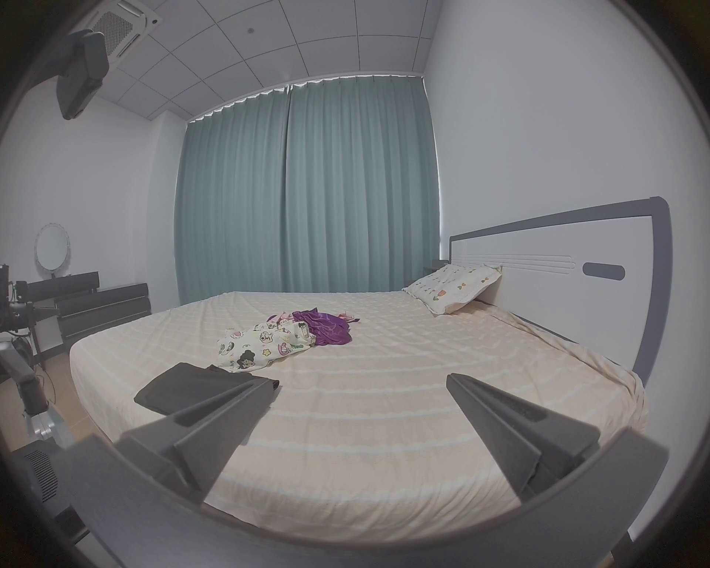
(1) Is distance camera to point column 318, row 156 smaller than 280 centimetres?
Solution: yes
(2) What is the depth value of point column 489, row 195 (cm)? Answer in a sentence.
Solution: Looking through the camera, point column 489, row 195 is about 90.3 centimetres away.
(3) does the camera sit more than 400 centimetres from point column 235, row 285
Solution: no
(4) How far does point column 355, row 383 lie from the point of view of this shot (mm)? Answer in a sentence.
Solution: Measured from the camera, point column 355, row 383 is 426 millimetres away.
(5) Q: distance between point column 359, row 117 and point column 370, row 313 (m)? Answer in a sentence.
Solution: In the real scene, point column 359, row 117 and point column 370, row 313 are separated by 2.050 metres, point to point.
